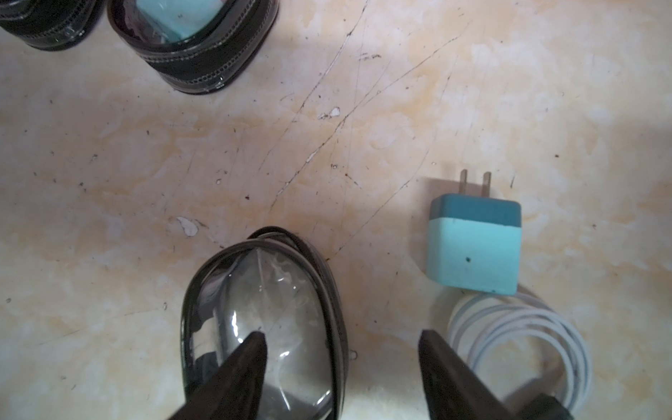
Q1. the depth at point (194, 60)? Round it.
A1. 14 centimetres.

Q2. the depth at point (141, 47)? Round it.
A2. 13 centimetres.

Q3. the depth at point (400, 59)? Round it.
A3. 17 centimetres.

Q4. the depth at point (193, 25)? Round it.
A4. 14 centimetres.

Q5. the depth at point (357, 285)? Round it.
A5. 15 centimetres.

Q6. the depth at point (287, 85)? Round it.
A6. 17 centimetres.

